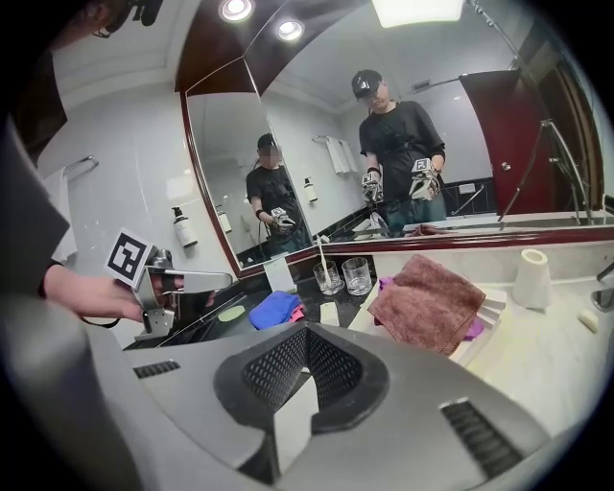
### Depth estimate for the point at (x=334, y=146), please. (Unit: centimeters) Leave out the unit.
119.9

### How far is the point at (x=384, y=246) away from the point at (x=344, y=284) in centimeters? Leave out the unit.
19.1

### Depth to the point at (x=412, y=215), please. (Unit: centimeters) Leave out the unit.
78.3

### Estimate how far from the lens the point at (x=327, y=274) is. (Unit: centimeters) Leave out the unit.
44.0

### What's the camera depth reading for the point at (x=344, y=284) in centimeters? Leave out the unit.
49.2

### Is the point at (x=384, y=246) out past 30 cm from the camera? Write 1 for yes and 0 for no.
1

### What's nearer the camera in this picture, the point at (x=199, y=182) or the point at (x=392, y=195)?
point at (x=199, y=182)

